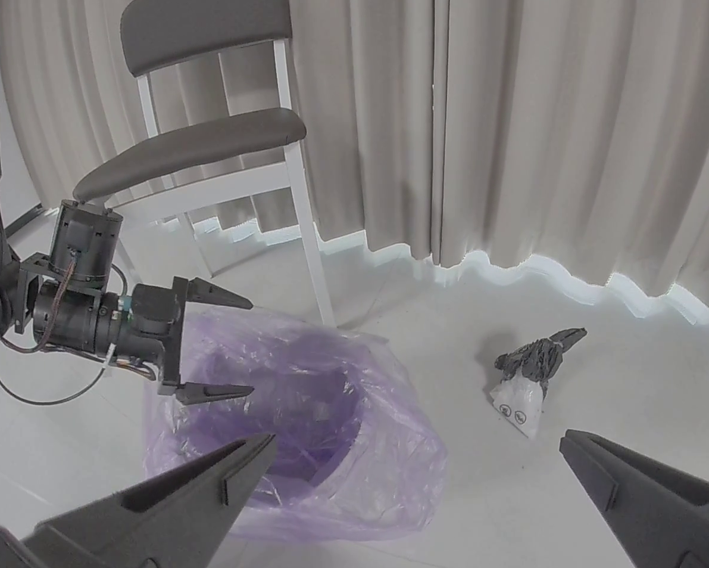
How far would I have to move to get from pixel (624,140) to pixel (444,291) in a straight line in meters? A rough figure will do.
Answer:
The real-world distance between pixel (624,140) and pixel (444,291) is approximately 0.55 meters.
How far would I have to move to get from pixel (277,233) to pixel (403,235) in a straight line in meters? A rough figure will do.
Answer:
The real-world distance between pixel (277,233) and pixel (403,235) is approximately 0.48 meters.
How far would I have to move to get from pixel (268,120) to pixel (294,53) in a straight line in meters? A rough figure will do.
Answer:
The real-world distance between pixel (268,120) and pixel (294,53) is approximately 0.36 meters.
